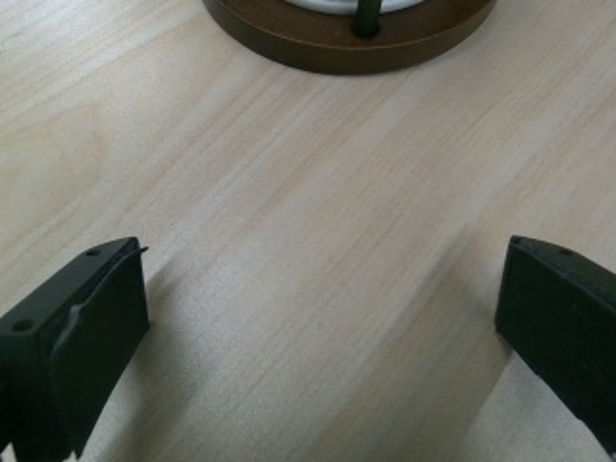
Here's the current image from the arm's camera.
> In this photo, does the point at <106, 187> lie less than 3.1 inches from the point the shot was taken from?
No
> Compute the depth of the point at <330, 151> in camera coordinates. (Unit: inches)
4.7
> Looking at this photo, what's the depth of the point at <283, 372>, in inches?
3.7
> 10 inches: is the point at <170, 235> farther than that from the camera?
No
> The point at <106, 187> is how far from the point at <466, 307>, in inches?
3.9
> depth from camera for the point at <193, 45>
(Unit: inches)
5.2
